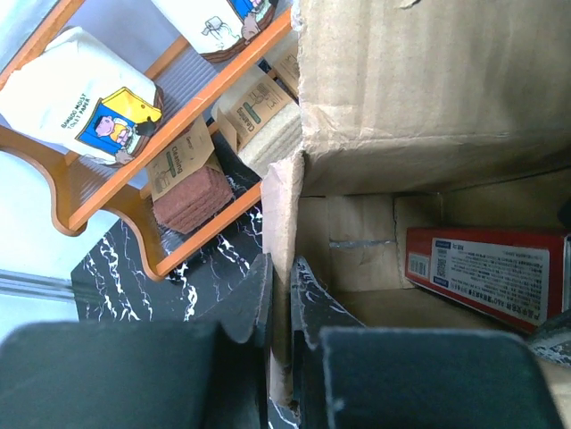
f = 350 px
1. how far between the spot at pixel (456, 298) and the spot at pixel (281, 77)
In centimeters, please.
about 35.7 centimeters
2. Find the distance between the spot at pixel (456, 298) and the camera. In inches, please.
about 9.1 inches
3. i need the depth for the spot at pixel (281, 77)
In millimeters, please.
about 465 millimeters
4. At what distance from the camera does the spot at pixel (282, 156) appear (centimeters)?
about 45.7 centimeters
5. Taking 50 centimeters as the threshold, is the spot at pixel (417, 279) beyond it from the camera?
no
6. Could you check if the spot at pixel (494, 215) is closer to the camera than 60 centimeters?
yes
